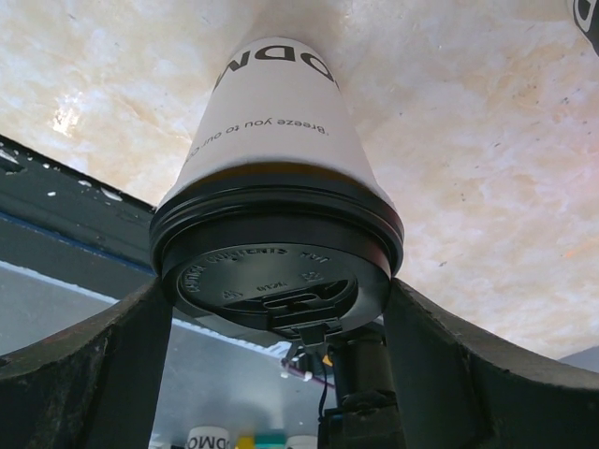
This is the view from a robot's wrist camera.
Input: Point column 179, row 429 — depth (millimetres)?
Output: 634 mm
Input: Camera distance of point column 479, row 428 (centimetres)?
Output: 7.2 cm
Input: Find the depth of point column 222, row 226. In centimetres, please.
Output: 11.2 cm
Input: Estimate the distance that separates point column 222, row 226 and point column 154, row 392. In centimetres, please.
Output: 5.2 cm
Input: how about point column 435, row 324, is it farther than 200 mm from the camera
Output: No
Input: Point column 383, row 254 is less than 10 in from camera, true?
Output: Yes
